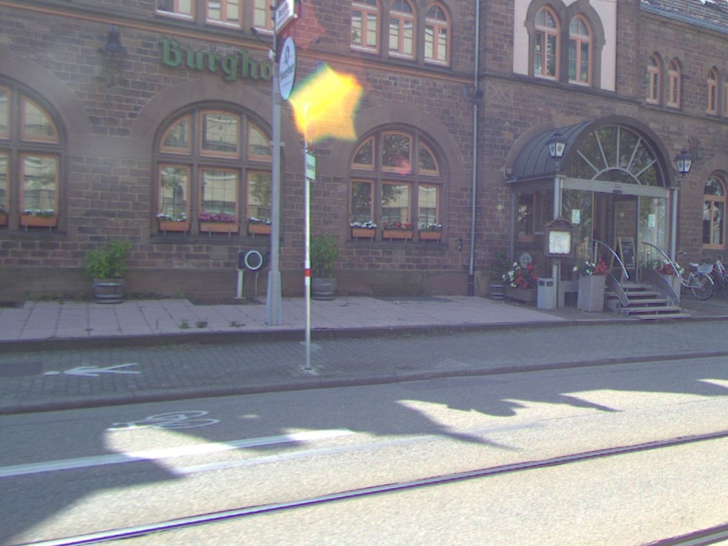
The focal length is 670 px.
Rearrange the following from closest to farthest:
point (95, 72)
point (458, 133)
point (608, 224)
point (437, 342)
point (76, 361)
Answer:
point (76, 361) < point (437, 342) < point (95, 72) < point (458, 133) < point (608, 224)

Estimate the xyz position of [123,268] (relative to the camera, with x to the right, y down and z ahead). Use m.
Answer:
(-4.50, -0.08, 13.72)

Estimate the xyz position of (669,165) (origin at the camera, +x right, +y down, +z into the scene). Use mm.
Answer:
(9116, -3088, 18970)

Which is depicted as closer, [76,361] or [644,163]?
[76,361]

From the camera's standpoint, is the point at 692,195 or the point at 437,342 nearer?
the point at 437,342

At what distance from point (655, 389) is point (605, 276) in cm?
757

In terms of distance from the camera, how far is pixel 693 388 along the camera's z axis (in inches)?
290

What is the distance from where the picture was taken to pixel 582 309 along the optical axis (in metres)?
13.9

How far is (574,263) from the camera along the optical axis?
14.3m

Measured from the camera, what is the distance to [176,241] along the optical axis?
14.1 meters

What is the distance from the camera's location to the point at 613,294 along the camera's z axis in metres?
14.0

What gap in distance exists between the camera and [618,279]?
15.6 meters

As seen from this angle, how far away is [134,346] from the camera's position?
9852 mm

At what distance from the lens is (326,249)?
1437cm

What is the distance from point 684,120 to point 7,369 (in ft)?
60.1

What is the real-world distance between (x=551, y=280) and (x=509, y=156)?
349 centimetres

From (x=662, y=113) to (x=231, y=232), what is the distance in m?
12.8

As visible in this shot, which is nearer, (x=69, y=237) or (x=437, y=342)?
(x=437, y=342)

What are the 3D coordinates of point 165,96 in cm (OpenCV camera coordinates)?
(-382, -335, 1391)

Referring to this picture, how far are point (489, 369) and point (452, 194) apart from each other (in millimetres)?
7836

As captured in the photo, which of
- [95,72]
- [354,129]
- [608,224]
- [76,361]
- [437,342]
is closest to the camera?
[76,361]

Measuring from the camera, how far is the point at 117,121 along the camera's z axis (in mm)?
13575

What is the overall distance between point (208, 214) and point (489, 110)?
697cm
